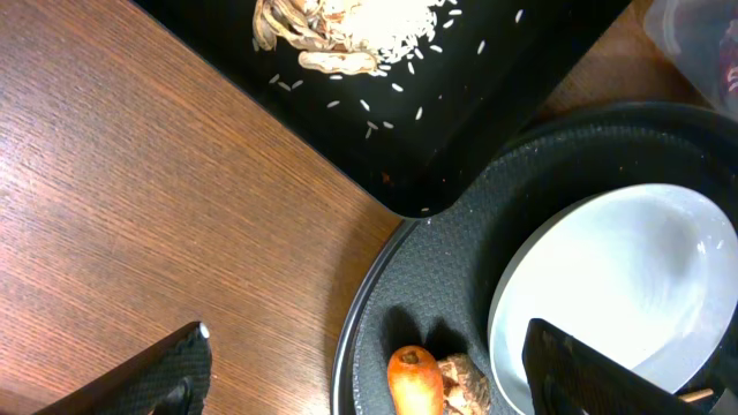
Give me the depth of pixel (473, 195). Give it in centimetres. I'd say 22.5 cm.
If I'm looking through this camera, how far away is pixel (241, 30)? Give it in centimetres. Roughly 18.1 cm.
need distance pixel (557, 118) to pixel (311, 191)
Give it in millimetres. I get 152 mm.
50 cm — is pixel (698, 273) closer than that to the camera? yes
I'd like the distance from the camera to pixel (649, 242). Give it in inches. Maybe 10.0 in.
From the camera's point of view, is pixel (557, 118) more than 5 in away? yes
